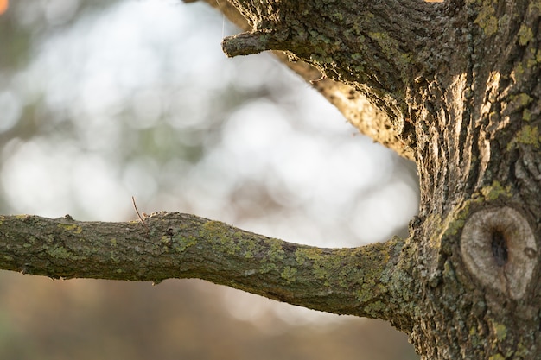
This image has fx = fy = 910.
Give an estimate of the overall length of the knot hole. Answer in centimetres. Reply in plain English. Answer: around 3.5 cm
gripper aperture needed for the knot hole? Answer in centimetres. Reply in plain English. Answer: Approximately 1.4 cm.
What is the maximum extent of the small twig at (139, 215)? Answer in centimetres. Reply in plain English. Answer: Best guess, 4.6 cm.
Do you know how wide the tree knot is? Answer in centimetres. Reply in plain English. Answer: I'd put it at 7.0 cm.
